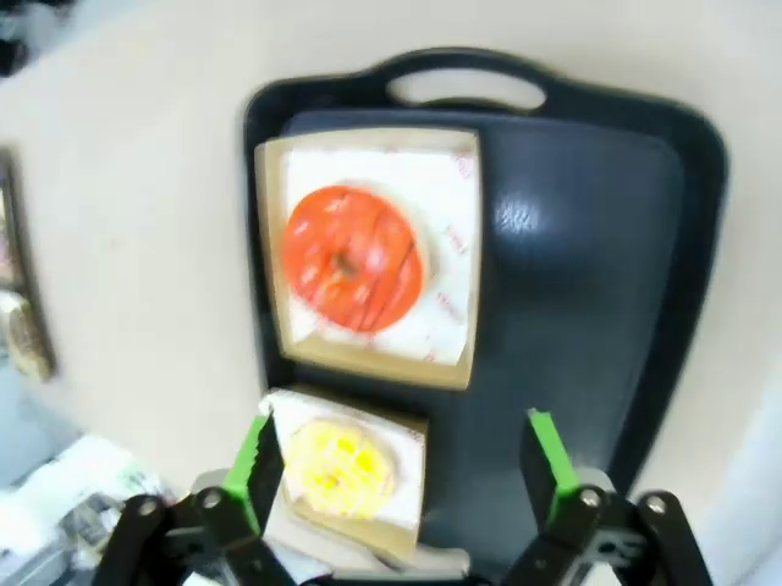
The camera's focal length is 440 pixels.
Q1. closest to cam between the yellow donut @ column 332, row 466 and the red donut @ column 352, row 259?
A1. The red donut.

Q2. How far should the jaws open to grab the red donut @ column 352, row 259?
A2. About 92 millimetres.

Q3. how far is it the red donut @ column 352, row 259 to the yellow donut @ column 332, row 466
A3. About 169 millimetres.

